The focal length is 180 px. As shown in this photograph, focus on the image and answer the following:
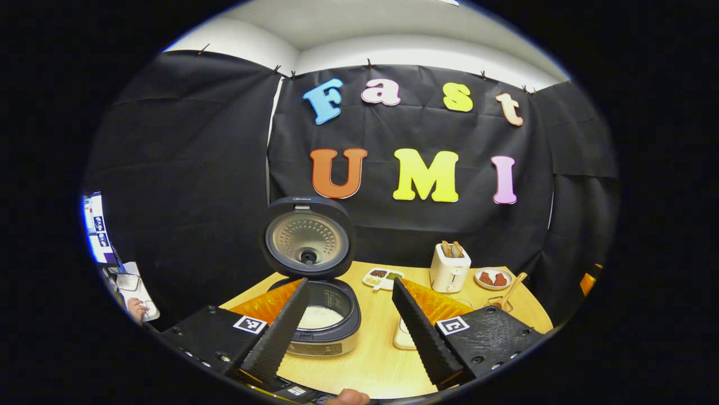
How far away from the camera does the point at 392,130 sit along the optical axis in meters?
0.821

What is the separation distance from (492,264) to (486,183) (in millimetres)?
490

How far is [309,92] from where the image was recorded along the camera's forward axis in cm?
86.7

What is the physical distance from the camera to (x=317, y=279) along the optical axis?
0.411 m

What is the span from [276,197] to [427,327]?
40.88 inches

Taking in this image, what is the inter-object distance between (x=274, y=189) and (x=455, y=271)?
0.997m

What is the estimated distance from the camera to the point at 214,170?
66.4 cm

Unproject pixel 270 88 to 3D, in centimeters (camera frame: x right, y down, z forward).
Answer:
(-55.8, -82.6, 80.1)

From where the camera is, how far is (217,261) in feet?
2.287

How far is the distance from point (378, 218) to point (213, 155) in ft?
3.009

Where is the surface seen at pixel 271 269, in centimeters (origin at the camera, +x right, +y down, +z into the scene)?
(-58.0, 49.4, 100.9)

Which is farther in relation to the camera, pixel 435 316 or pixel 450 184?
pixel 450 184

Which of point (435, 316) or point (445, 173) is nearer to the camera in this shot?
point (435, 316)

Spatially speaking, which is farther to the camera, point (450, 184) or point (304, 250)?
point (450, 184)

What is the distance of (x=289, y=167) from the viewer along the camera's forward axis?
92.9 centimetres

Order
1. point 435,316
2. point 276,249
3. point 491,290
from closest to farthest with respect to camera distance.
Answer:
point 435,316 < point 276,249 < point 491,290

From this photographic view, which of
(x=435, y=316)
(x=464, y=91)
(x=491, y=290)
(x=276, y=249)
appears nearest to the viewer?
(x=435, y=316)

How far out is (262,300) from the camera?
0.094 meters

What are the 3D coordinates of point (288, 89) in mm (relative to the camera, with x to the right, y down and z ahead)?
(-466, -857, 889)

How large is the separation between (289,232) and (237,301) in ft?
1.199

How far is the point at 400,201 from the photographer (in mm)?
844

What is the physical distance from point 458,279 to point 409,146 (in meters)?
0.691

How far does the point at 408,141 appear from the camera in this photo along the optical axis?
811 millimetres
